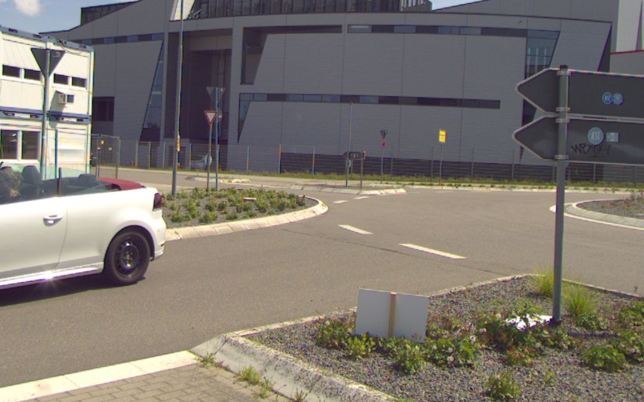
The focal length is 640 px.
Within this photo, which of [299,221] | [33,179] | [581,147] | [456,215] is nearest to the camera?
[581,147]

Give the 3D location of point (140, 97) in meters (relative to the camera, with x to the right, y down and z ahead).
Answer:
(-19.30, -10.52, 65.78)

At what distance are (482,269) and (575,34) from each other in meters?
56.8

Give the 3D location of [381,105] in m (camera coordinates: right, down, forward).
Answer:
(5.13, -8.25, 58.38)

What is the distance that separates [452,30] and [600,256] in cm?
5038

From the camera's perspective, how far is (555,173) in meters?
5.56

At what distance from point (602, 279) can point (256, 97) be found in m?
53.6

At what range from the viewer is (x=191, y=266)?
7922mm

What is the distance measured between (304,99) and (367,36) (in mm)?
7767

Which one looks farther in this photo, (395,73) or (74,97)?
(395,73)

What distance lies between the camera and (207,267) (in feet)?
26.2

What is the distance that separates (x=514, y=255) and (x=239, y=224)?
16.6ft

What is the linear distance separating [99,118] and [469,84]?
140 ft

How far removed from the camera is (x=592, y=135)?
18.7 ft

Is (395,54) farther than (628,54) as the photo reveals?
No

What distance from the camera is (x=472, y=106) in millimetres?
58638

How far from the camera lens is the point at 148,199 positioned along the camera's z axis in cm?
724

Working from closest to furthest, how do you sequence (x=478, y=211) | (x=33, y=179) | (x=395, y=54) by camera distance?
(x=33, y=179)
(x=478, y=211)
(x=395, y=54)

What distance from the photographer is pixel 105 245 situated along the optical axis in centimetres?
673

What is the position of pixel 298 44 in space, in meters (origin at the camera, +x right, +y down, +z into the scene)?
(-2.25, -13.93, 58.95)

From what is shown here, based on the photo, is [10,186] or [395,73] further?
[395,73]

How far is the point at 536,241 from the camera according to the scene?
11.9 metres

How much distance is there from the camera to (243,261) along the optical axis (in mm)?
8371
